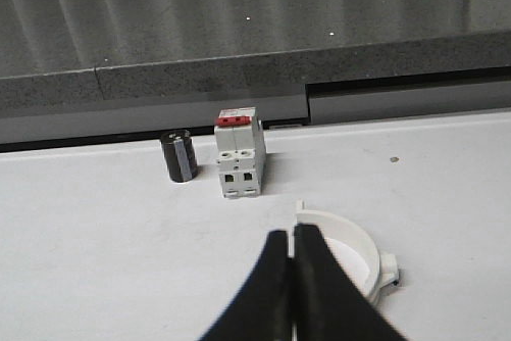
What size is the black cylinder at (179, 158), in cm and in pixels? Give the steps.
Actual span: about 5.2 cm
Endpoints: (173, 130), (185, 181)
Span in pixels = sqrt((185 - 173)^2 + (181 - 130)^2) = 52 px
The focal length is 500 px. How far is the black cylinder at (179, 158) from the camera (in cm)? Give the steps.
Depth = focal length * actual span / span in pixels = 500 * 5.2 / 52 = 50.0 cm
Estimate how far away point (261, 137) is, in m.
0.507
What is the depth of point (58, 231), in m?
0.458
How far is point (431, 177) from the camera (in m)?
0.466
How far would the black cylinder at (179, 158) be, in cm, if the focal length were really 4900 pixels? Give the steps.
Depth = focal length * actual span / span in pixels = 4900 * 5.2 / 52 = 490.0 cm
